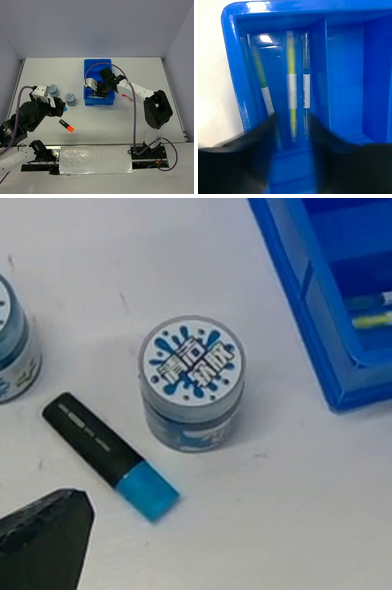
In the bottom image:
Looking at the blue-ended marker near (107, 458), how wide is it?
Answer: 2.6 cm
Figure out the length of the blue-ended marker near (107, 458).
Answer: 10.5 cm
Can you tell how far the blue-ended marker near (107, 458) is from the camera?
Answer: 41.7 cm
